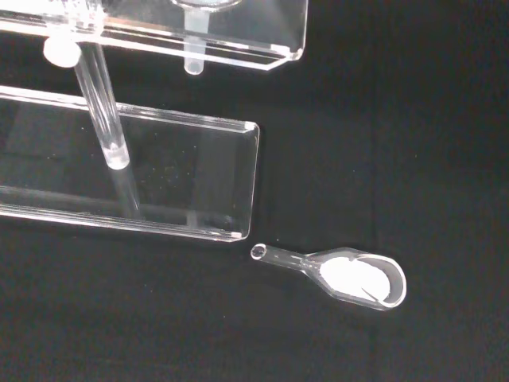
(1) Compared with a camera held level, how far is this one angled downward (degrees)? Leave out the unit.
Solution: 64
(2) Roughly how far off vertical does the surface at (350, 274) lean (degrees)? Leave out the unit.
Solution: 78
